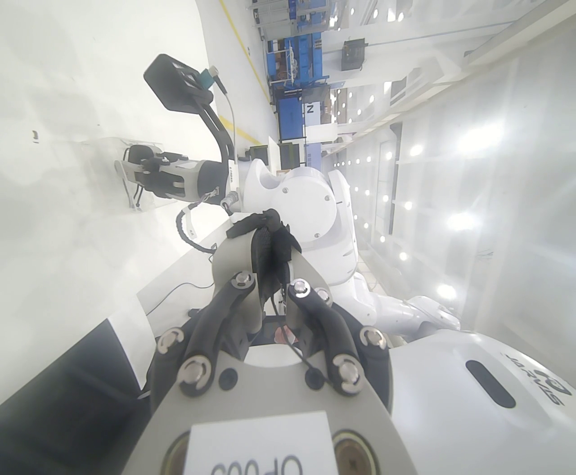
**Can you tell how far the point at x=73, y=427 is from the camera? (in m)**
about 0.45 meters

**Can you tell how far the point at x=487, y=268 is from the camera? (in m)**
about 3.80 meters

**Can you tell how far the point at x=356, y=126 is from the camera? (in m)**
about 5.94 meters

